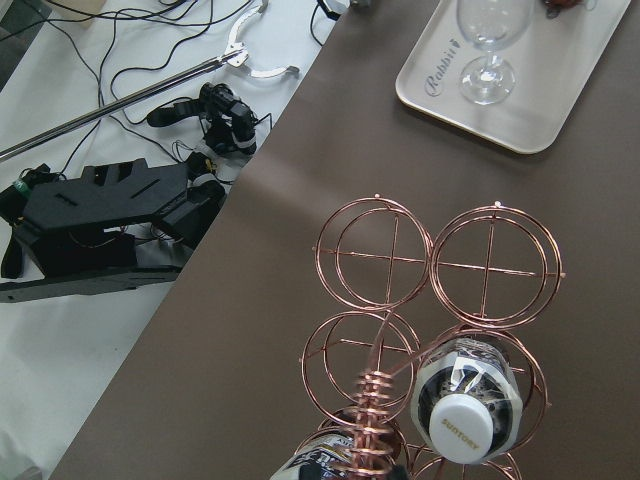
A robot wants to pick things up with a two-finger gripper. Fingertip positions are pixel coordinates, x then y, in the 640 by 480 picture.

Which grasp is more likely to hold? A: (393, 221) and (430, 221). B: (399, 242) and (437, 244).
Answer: A

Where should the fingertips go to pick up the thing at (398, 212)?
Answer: [[396, 223], [416, 209]]

